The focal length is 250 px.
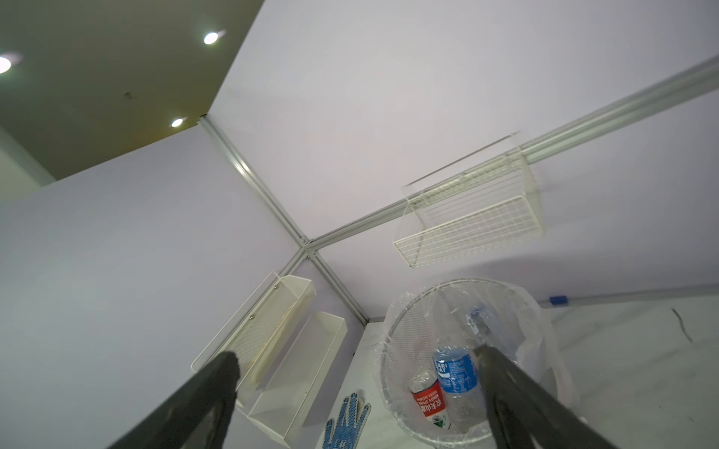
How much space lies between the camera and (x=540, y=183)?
52.3cm

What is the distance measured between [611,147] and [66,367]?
3.658 ft

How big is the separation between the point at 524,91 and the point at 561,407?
0.528 metres

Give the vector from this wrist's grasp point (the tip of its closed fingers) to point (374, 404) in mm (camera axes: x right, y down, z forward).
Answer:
(58, 462, 643)

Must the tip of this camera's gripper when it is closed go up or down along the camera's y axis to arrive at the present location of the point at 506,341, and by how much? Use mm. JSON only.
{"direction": "down", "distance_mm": 159}

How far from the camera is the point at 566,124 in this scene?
45.2 cm

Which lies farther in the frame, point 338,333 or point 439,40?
point 338,333

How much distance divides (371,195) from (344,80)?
0.287 metres

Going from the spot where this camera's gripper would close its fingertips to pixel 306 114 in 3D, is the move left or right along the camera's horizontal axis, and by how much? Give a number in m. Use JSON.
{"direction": "left", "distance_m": 0.128}

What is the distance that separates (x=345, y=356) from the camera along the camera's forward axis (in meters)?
0.962

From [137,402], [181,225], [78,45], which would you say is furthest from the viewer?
[78,45]

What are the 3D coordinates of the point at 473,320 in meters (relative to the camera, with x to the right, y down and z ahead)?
(0.225, 0.185, 0.481)

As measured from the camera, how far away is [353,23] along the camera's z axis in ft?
1.668

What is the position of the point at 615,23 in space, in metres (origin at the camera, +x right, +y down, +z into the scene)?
(0.379, -0.265, 0.367)

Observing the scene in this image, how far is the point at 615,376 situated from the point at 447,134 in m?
0.532

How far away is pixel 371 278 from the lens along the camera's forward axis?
3.079 feet

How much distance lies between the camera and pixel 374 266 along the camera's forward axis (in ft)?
2.917

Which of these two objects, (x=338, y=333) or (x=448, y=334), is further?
(x=338, y=333)

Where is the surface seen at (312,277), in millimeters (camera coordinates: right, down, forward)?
(-166, 220, 982)

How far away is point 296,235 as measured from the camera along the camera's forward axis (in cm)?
96.5

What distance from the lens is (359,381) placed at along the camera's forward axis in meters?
0.840

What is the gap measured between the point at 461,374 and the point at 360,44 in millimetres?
613

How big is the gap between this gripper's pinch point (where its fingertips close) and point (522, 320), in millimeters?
394

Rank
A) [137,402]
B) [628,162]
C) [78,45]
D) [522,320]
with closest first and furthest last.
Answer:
[522,320], [628,162], [137,402], [78,45]

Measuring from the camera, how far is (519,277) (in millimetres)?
666

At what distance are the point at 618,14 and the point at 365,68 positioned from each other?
40.1cm

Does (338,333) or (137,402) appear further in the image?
(338,333)
